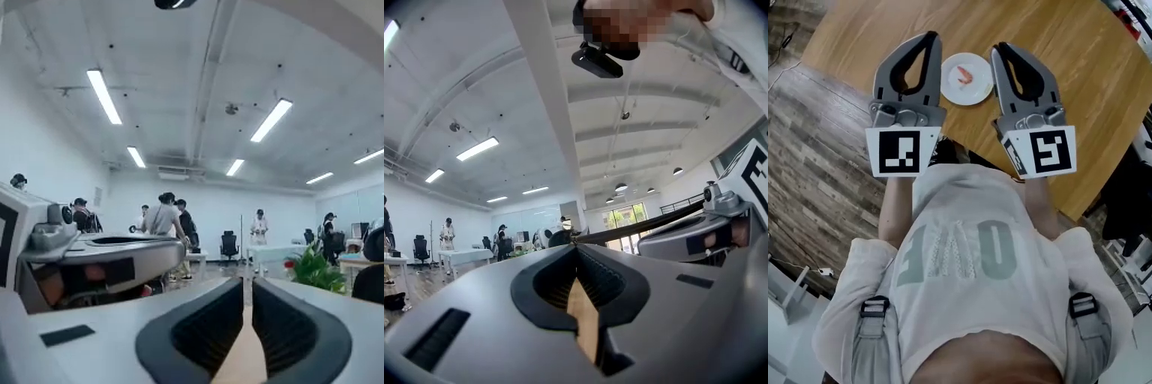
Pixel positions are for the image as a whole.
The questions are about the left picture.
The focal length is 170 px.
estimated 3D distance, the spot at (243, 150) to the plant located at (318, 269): 5.1 metres
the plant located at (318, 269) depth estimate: 0.4 metres
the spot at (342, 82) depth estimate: 2.0 metres
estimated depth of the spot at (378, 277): 0.4 metres
